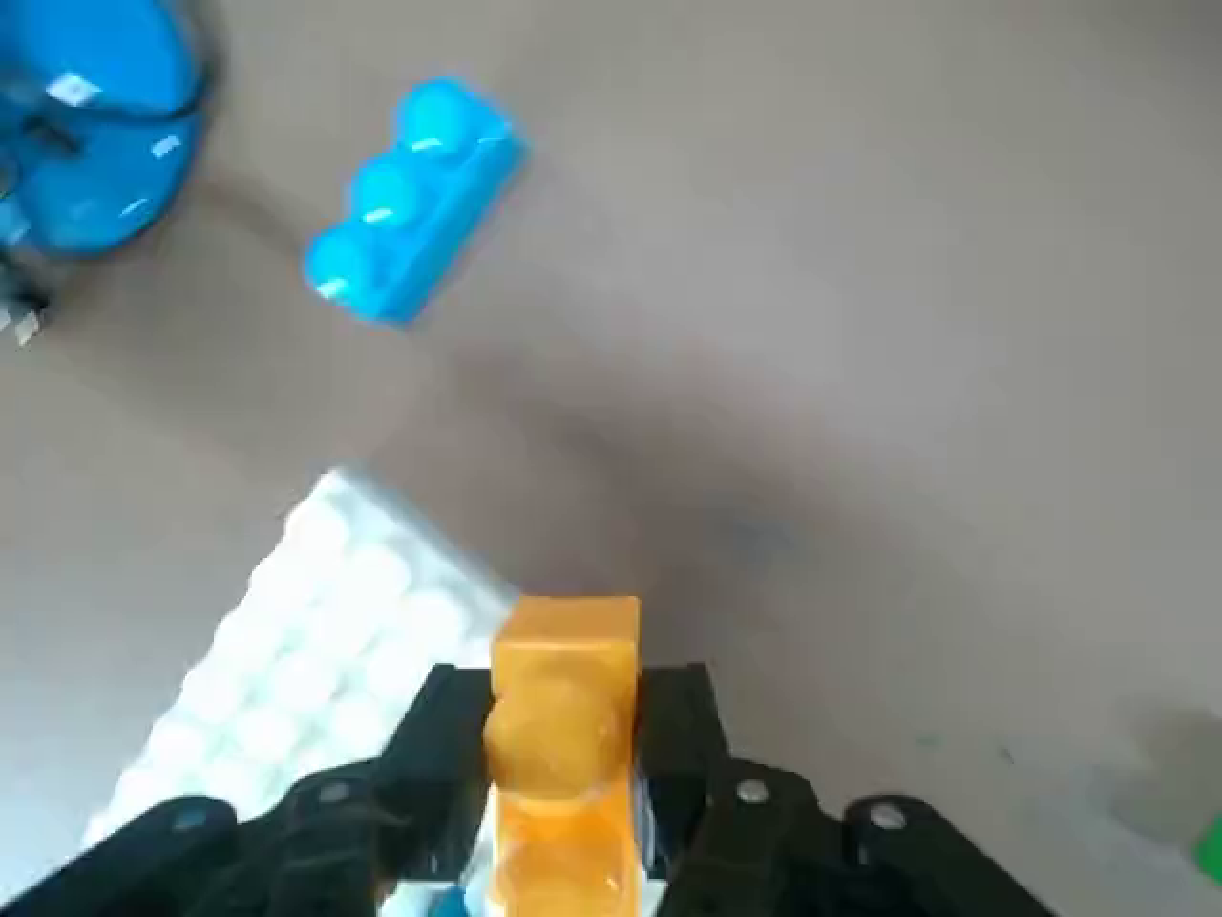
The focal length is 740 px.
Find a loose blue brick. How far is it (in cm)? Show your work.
Position in the image: (409, 197)
Endpoints: (348, 310), (484, 96)
Size in pixels = sqrt((484 - 348)**2 + (310 - 96)**2) = 254 px
Real size ~ 9.7 cm
Depth = focal length * real size / size in pixels = 740 * 9.7 / 254 = 28.3 cm
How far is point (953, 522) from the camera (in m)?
0.32
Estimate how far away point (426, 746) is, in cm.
11.2
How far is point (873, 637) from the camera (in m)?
0.33
